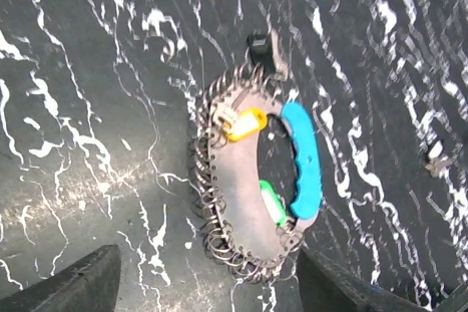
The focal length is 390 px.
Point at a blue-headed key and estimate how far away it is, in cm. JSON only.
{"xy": [306, 205], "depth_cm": 38.1}
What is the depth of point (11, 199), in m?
0.27
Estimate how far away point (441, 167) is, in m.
0.50
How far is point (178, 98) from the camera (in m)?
0.34
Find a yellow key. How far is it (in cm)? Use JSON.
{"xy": [253, 119], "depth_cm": 36.3}
